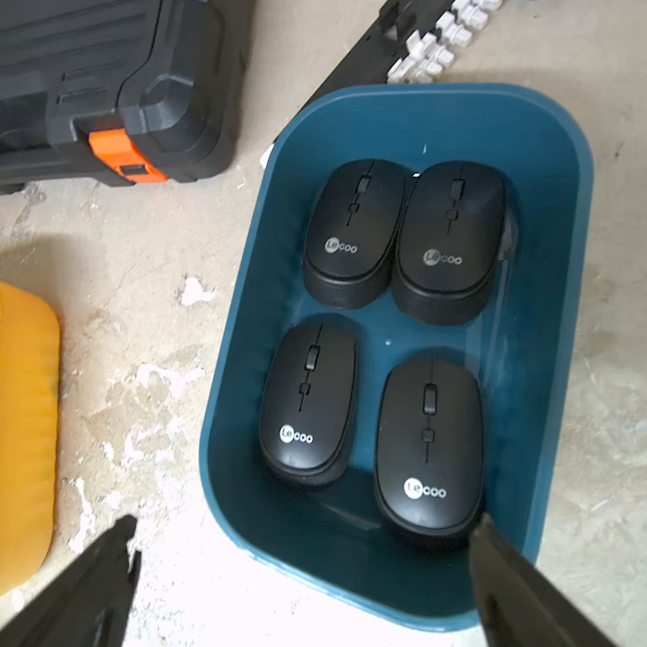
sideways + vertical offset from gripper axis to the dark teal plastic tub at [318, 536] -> 0.013 metres right and 0.110 metres down
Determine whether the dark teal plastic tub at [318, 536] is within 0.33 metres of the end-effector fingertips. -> yes
